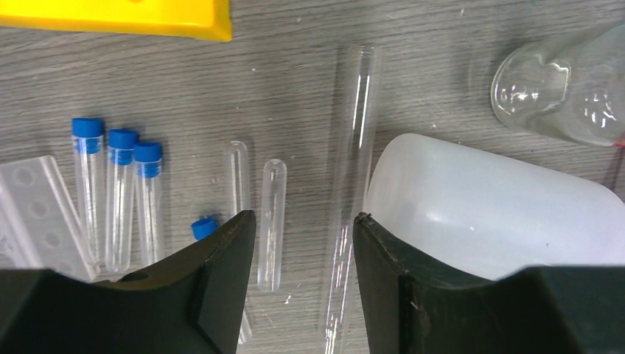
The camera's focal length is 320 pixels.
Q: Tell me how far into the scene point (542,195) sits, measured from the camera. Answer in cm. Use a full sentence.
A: The estimated depth of point (542,195) from the camera is 13.3 centimetres.
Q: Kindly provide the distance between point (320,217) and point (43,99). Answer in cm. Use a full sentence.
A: The estimated distance from point (43,99) to point (320,217) is 16.0 centimetres.
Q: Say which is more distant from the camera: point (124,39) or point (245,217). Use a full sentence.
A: Out of point (124,39) and point (245,217), the one further from the camera is point (124,39).
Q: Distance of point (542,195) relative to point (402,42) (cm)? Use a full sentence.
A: The Euclidean distance from point (402,42) to point (542,195) measures 9.5 centimetres.
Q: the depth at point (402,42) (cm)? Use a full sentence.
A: In this image, the depth of point (402,42) is roughly 15.9 centimetres.
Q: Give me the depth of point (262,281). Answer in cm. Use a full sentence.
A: The range from the camera to point (262,281) is 19.3 centimetres.
